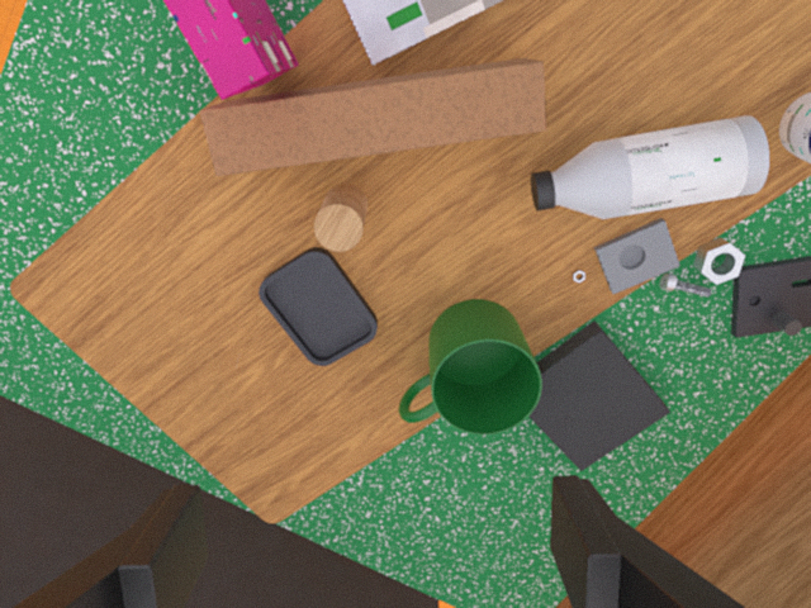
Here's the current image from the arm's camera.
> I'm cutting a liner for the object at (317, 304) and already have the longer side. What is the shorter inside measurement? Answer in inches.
Around 2.5 in.
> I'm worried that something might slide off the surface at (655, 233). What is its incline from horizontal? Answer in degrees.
Around 1 degree.
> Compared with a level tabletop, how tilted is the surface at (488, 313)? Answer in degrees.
Around 89 degrees.
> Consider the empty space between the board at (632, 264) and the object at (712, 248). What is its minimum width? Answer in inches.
Around 0.6 in.
